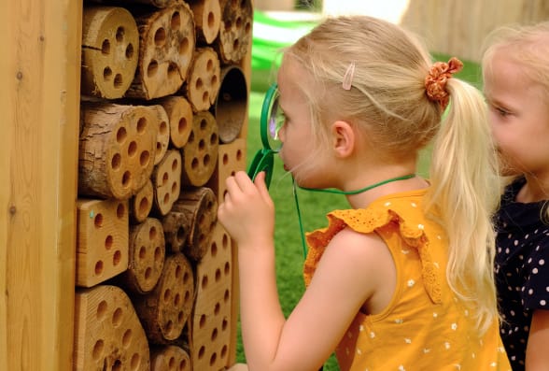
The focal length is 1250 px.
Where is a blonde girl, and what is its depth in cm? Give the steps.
Position in the image: (392, 218)
Endpoints: (373, 19), (378, 369)
Size in the image = sqrt((378 - 373)^2 + (369 - 19)^2) = 350 px
Actual size ≈ 38.6 cm
Distance from the camera = focal length * actual size / size in the image = 1250 * 38.6 / 350 = 137.9 cm
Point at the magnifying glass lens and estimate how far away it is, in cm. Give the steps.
Position in the image: (274, 124)
Endpoints: (274, 149), (276, 94)
Size in the image = sqrt((276 - 274)^2 + (149 - 94)^2) = 55 px
Actual size ≈ 6.5 cm
Distance from the camera = focal length * actual size / size in the image = 1250 * 6.5 / 55 = 147.7 cm
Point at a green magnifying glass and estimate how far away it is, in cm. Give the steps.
Position in the image: (268, 135)
Endpoints: (267, 187), (275, 84)
Size in the image = sqrt((275 - 267)^2 + (187 - 84)^2) = 103 px
Actual size ≈ 12.0 cm
Distance from the camera = focal length * actual size / size in the image = 1250 * 12.0 / 103 = 145.6 cm
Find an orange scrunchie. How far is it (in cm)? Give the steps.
Position in the image: (441, 79)
Endpoints: (432, 100), (452, 57)
Size in the image = sqrt((452 - 432)^2 + (100 - 57)^2) = 47 px
Actual size ≈ 5.2 cm
Distance from the camera = focal length * actual size / size in the image = 1250 * 5.2 / 47 = 138.3 cm
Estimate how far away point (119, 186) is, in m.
1.45
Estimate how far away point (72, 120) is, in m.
1.38
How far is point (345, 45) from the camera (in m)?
1.37
